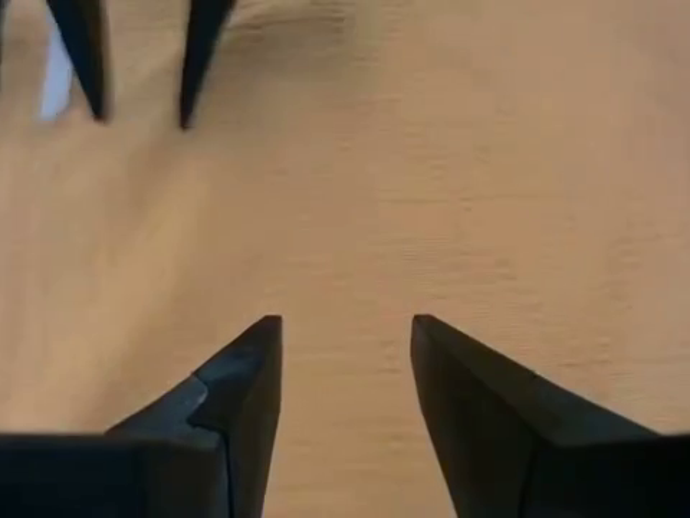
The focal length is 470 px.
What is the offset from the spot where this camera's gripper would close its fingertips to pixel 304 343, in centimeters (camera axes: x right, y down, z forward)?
(-1.9, 1.6, 8.2)

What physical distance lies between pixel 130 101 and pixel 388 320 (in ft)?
0.574

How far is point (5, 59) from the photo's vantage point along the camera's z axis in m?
0.251

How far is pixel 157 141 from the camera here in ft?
0.748

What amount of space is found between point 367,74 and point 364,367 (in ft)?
0.477

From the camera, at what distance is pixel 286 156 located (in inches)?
8.75

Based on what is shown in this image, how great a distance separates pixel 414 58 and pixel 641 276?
14.4 cm

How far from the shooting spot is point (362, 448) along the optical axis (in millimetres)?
178

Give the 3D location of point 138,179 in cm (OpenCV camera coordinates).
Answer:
(-10.1, -3.9, 22.1)

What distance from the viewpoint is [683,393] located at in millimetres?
181

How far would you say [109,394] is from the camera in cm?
18.6

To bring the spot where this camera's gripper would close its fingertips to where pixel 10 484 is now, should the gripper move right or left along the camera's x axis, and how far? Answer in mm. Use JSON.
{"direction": "left", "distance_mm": 26}

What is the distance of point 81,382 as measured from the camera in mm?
188

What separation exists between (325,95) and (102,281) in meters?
0.139

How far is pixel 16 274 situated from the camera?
0.205 metres

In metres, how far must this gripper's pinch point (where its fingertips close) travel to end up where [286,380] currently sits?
0.087

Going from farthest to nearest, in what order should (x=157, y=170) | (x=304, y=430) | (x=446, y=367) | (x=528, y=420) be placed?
(x=157, y=170) > (x=304, y=430) > (x=446, y=367) > (x=528, y=420)

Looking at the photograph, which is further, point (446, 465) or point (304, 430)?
point (304, 430)

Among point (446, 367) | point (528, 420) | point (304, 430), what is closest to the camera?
point (528, 420)

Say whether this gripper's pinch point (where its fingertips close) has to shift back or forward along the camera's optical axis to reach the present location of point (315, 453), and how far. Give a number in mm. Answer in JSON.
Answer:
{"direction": "forward", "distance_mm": 67}

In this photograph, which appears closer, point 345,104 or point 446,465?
point 446,465

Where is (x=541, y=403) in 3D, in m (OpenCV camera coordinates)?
(0.028, 0.021, 0.069)

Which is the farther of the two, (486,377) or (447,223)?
(447,223)

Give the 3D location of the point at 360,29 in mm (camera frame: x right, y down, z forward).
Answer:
(7, -121, 248)

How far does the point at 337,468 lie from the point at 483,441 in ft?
0.373

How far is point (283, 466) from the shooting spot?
176 mm

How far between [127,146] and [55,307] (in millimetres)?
86
